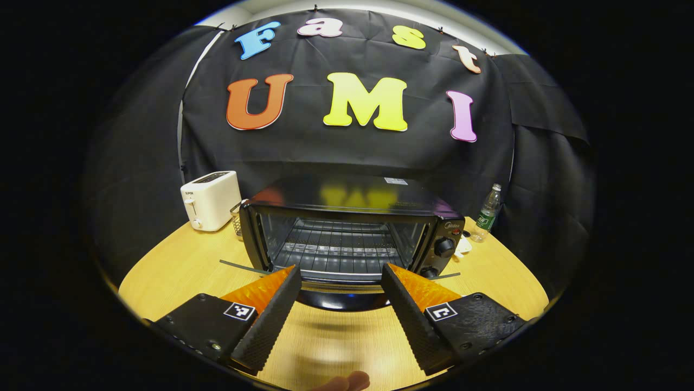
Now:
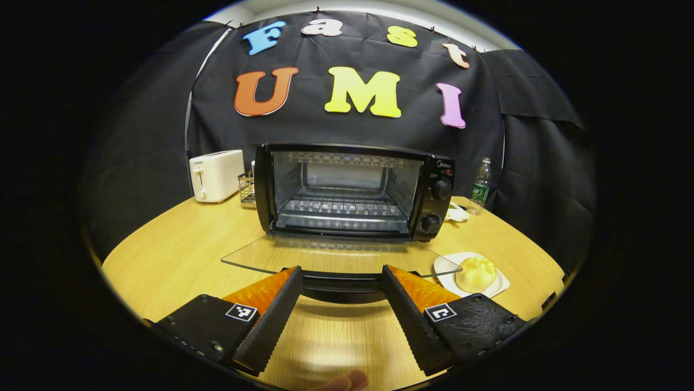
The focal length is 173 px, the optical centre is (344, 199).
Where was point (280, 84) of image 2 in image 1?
[274, 94]
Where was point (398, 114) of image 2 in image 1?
[404, 127]
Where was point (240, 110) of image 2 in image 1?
[233, 123]
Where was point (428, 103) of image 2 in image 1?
[437, 114]
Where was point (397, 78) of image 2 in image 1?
[403, 85]
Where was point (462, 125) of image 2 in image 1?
[472, 138]
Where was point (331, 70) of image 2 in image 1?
[330, 77]
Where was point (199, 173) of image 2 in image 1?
[191, 203]
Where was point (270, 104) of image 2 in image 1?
[264, 117]
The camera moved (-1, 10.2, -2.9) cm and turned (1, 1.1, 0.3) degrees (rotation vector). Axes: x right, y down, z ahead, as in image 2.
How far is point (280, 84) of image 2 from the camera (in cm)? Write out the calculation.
In image 1: (274, 94)
Lens distortion: too large to triangulate
Depth by eye ≈ 54.3 cm
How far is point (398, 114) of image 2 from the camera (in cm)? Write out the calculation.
In image 1: (404, 127)
Lens distortion: too large to triangulate
Depth by eye ≈ 61.5 cm
